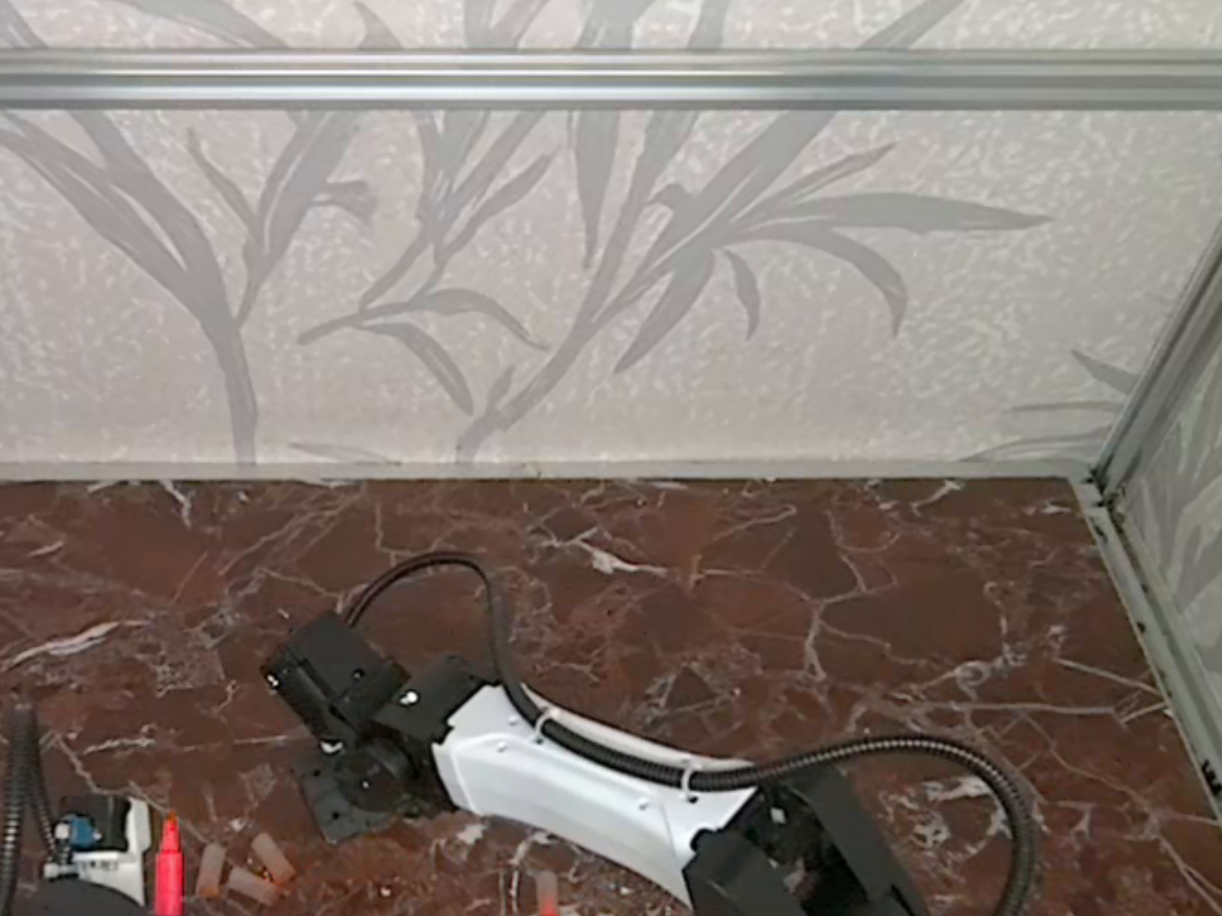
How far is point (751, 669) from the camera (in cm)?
111.1
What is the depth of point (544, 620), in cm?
113.6
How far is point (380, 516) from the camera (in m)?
1.209
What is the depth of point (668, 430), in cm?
125.7
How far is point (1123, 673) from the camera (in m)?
1.105
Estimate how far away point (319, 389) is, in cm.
121.7
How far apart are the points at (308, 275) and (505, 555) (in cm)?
29.1
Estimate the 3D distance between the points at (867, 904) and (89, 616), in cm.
70.9
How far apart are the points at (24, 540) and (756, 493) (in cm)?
65.8
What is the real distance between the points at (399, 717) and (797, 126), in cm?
58.2
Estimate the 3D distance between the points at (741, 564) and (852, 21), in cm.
44.1
